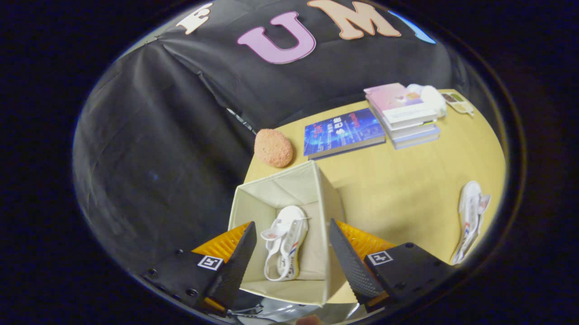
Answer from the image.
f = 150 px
Prompt: Check the photo: how much farther is the blue book at (341, 132) than the open cream fabric storage box at (323, 198) (metres)?
Response: Approximately 0.247 m.

Prompt: Camera-to-point at (310, 200) range (metres)?
Response: Approximately 0.363 m.

Prompt: how about the fuzzy orange ball at (273, 147), is it farther than 0.94 m from the camera
(yes/no)
Response: No.

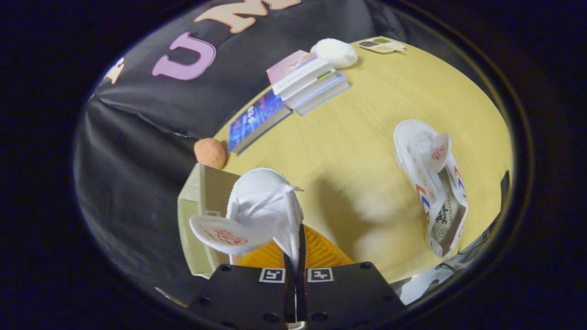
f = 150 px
Prompt: Check the photo: how much farther is the ball at (210, 153) than the table at (367, 137) (metres)?
Response: Approximately 0.228 m.

Prompt: Camera-to-point at (364, 275) range (metres)?
Response: Approximately 0.054 m.

Prompt: how about the point at (181, 97), is it farther than 0.34 m from the camera
(yes/no)
Response: Yes.

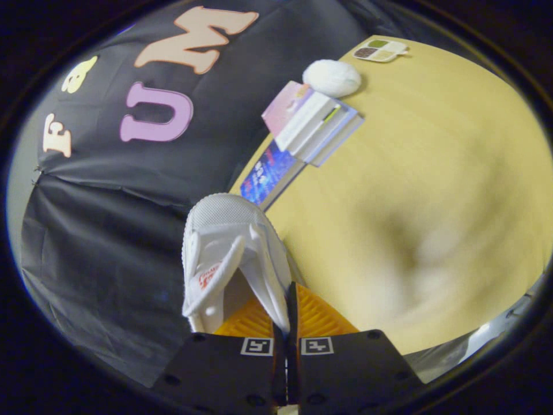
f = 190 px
Prompt: Camera-to-point at (201, 155) range (metres)?
Response: Approximately 0.783 m.

Prompt: how about the point at (162, 222), is it farther than 1.1 m from the camera
(yes/no)
Response: No.

